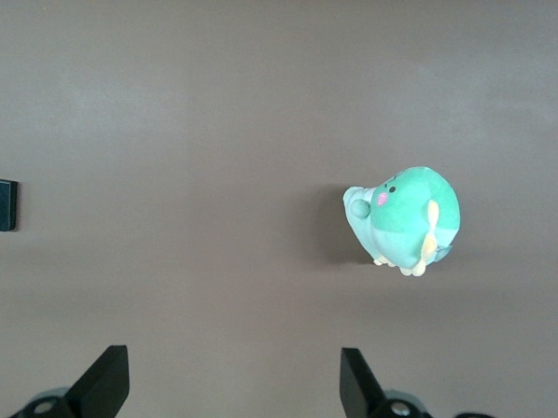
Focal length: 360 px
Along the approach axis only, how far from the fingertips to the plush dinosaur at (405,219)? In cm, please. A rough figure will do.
It's 26 cm.
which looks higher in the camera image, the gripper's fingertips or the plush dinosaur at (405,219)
The plush dinosaur at (405,219) is higher in the camera image.
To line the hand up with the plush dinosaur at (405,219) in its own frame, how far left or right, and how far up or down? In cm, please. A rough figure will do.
It's 18 cm right and 4 cm up.
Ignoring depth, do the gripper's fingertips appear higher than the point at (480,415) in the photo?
Yes.
